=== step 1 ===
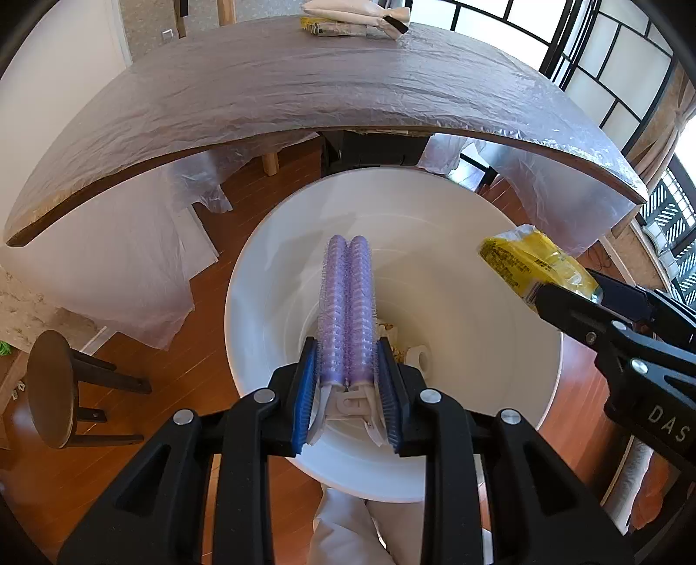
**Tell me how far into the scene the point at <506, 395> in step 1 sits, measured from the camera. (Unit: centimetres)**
19.9 cm.

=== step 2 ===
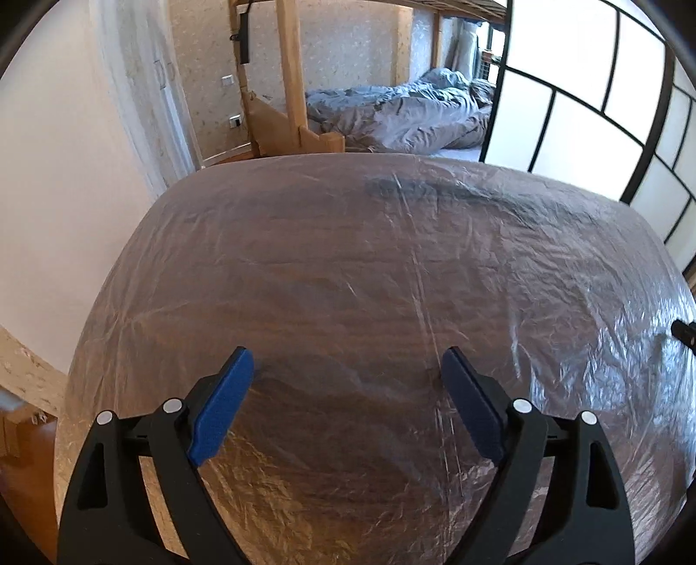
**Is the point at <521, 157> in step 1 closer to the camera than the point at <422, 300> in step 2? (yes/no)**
No.

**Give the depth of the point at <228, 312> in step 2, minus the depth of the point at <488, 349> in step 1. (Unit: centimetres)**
-10.7 cm.

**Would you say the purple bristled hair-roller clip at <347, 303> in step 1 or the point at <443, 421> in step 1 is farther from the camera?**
The purple bristled hair-roller clip at <347, 303> in step 1.

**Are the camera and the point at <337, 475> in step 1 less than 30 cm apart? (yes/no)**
Yes.

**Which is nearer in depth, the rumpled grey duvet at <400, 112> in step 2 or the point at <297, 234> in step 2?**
The point at <297, 234> in step 2.

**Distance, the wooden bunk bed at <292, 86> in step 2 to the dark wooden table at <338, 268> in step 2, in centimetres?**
93.0 cm.

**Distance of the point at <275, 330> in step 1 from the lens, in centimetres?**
21.0 cm.

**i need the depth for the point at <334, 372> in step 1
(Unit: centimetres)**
9.7 cm.

